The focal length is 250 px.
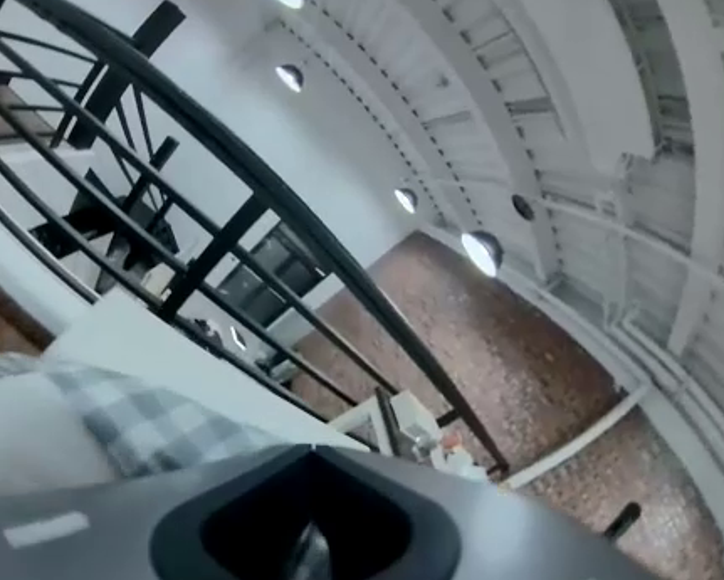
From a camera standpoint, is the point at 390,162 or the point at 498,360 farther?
the point at 390,162

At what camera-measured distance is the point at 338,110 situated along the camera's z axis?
4.840 metres

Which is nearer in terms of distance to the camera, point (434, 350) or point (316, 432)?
point (316, 432)

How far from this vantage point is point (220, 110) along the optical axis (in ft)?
13.811

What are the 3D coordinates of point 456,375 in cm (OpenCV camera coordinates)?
(128.1, 110.8, 325.3)

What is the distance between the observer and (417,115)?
147.86 inches

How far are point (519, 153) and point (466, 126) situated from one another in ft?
3.206

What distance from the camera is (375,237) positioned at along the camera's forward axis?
6.369 m

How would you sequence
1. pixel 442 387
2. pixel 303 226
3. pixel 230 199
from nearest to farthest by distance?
pixel 303 226 → pixel 442 387 → pixel 230 199

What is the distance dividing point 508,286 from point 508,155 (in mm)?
2031

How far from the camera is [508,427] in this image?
2391 millimetres

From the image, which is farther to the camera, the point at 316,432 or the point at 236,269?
the point at 236,269

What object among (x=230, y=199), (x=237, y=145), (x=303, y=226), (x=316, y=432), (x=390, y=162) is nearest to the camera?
(x=316, y=432)

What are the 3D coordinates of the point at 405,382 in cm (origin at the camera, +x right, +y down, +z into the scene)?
(68.9, 137.3, 370.3)

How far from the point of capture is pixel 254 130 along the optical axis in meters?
4.585

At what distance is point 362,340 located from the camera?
5035 mm

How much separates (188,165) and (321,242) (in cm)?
532.0

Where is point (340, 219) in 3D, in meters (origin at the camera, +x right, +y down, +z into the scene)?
(-0.483, -1.659, 5.913)

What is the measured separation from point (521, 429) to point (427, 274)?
339.5cm

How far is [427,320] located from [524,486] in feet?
9.230

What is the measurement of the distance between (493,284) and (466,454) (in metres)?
3.771

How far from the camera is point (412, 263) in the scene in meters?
5.860

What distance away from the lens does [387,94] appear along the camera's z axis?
3.552 meters
